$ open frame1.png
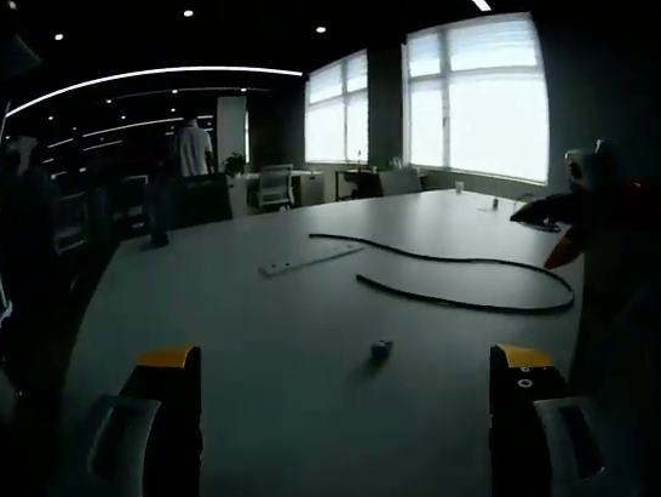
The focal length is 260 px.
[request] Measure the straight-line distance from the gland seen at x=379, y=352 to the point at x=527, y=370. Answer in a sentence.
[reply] I'd say 26.3 cm.
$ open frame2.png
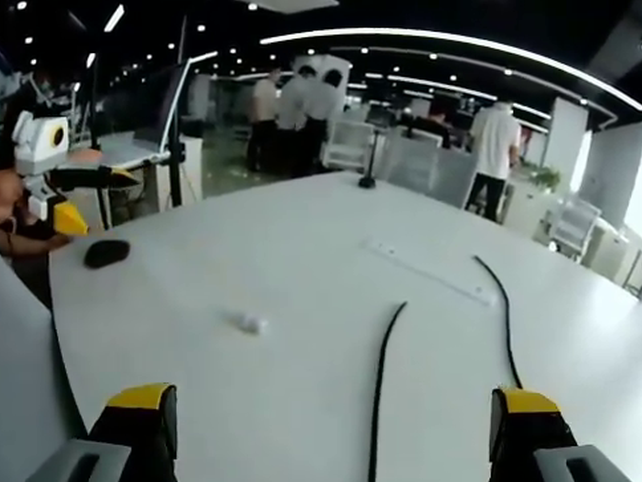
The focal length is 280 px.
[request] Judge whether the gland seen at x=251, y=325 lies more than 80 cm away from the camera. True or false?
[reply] False
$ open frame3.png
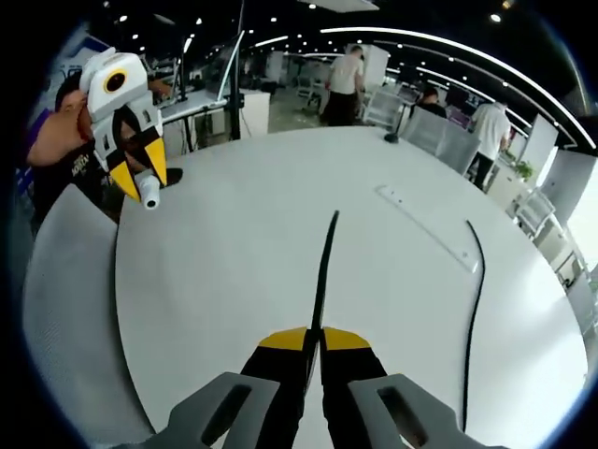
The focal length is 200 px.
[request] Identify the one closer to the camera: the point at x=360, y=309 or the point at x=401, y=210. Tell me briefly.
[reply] Should be the point at x=360, y=309.
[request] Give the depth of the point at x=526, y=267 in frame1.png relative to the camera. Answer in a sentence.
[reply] The point at x=526, y=267 in frame1.png sits about 54.0 cm away.
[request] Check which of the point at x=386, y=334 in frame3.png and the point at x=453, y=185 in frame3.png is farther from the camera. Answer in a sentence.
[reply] The point at x=453, y=185 in frame3.png lies farther out.
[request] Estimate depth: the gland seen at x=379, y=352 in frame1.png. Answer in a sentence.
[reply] It's about 31.8 cm away.
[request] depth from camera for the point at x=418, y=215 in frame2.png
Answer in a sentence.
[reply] It's 83.8 cm away.
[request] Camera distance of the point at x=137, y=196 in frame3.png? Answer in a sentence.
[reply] It's 13.2 cm away.
